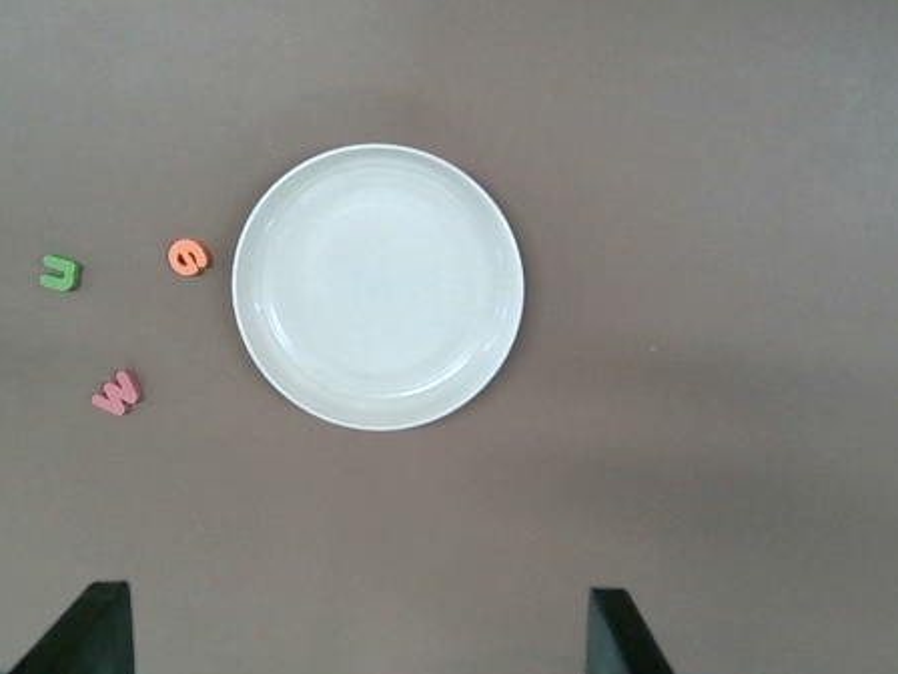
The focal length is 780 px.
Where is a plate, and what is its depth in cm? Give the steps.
Position in the image: (379, 273)
Edges: (233, 287), (522, 287)
Apparent size = 522 - 233 = 289 px
True size ≈ 19.9 cm
Distance from the camera = focal length · true size / apparent size = 780 · 19.9 / 289 = 53.7 cm
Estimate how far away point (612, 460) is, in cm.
57.4
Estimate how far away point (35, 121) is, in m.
0.536
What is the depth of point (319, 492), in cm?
59.1
